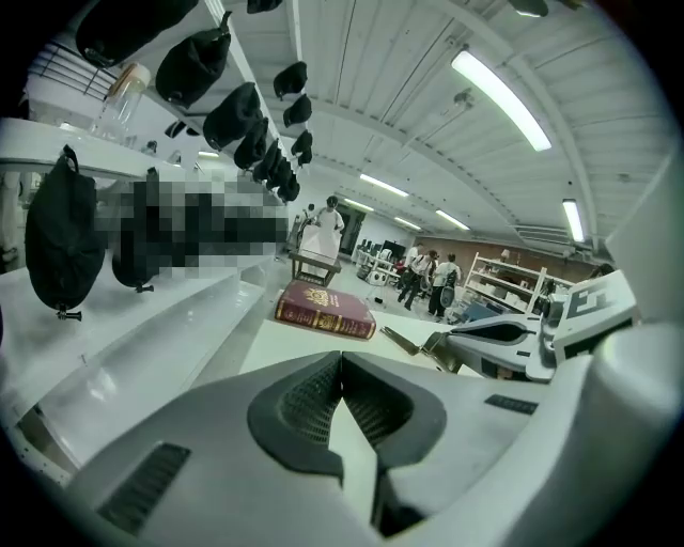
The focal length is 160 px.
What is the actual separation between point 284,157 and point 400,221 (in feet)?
15.268

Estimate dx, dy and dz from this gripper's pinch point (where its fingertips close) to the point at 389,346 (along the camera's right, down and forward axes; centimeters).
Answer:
(10.8, 12.3, 24.6)

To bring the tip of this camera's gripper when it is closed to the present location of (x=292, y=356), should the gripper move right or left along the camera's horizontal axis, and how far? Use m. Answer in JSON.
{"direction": "left", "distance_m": 0.088}

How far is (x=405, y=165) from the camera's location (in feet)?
9.408

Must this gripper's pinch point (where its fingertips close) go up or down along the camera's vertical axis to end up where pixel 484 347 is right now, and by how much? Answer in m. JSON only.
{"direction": "down", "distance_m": 0.020}

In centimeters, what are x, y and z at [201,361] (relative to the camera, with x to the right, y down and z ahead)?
(-76.7, 49.0, 65.3)

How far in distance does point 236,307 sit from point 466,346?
152.8 centimetres

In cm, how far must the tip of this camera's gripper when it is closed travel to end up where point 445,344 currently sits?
13.0

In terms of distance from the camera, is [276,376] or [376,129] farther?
[376,129]

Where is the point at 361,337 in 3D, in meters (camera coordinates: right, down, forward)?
(0.047, 0.146, 0.349)

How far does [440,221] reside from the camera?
4.586m

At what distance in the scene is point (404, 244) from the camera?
5042 mm

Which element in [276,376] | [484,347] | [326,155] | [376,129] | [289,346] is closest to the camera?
[276,376]

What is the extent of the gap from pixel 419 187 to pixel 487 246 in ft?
9.103

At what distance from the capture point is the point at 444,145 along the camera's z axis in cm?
185.5

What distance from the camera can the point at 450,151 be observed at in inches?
74.99

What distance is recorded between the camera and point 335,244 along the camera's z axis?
2.613 meters

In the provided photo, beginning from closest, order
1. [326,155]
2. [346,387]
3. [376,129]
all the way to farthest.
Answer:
[346,387]
[376,129]
[326,155]

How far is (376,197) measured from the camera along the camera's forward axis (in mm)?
4544

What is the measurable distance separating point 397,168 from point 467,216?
8.617ft

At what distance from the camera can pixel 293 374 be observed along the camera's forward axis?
7.4 centimetres

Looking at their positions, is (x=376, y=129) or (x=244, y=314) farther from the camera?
(x=376, y=129)

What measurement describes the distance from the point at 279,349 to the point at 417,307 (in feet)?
13.734

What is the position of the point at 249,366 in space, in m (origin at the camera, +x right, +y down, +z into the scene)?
(-0.130, 0.134, 0.192)

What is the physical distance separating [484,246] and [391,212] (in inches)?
121.83

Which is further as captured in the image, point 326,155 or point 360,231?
point 360,231

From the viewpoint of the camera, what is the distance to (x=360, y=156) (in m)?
3.160
